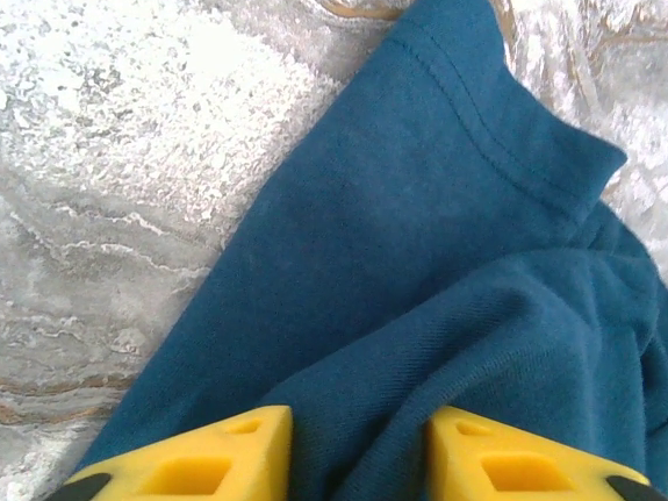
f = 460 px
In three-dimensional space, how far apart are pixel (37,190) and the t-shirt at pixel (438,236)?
Looks like 10.0 cm.
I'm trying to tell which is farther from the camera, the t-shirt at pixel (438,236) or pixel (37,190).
It's the t-shirt at pixel (438,236).
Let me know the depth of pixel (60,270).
I'd say 10.2 cm.
